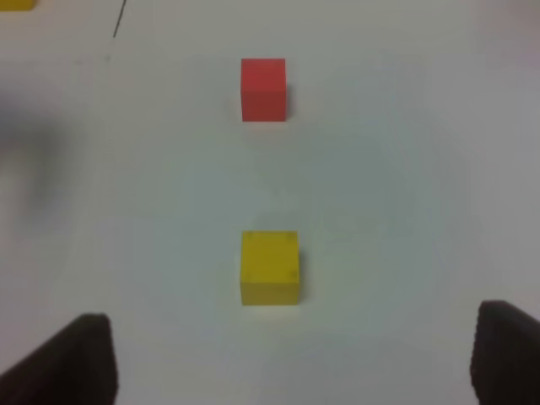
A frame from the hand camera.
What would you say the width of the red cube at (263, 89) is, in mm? 39mm
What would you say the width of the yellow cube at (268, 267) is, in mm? 40mm
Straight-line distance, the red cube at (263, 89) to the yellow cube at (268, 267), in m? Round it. 0.17m
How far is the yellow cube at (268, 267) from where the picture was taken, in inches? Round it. 14in
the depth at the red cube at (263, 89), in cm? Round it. 44cm
